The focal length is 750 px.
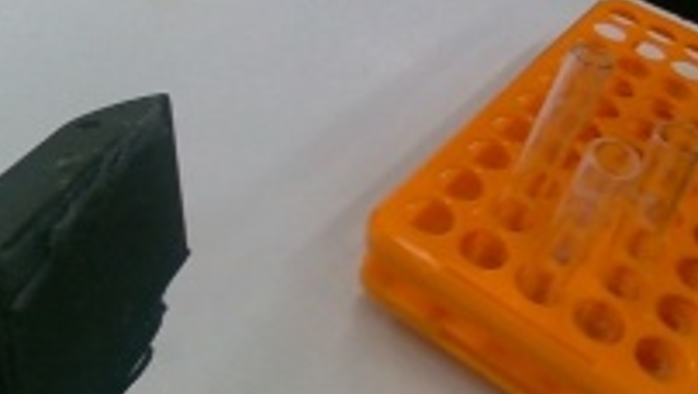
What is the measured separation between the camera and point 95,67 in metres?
0.37

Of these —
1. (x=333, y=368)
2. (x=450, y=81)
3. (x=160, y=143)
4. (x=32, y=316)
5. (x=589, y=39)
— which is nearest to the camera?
(x=32, y=316)

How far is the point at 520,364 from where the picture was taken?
0.842ft

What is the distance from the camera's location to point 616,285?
26.4cm

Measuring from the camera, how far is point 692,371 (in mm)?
232

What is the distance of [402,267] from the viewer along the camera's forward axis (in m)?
0.26

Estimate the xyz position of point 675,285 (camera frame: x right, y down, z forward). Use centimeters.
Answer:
(11.4, 3.1, 25.5)

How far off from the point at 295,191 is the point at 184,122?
0.213 ft

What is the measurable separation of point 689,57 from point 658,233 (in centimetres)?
14.8

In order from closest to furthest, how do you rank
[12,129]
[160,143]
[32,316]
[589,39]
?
[32,316], [160,143], [12,129], [589,39]

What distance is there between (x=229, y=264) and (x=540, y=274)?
12.0 cm

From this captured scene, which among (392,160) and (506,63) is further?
(506,63)

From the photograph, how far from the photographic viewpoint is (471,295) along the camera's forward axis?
0.808 ft

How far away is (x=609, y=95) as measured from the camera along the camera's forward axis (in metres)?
0.34

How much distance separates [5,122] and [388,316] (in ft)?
0.61

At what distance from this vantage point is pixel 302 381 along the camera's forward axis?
0.885 ft

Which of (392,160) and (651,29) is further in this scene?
(651,29)

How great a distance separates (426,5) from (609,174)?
11.18 inches

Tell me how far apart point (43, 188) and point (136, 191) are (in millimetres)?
12

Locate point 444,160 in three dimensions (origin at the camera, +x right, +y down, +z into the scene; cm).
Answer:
(3.7, -1.4, 28.6)

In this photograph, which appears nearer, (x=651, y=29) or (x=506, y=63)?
(x=651, y=29)

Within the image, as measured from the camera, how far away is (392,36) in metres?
0.43

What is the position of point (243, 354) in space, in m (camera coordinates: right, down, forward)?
(-0.036, 0.054, 0.275)
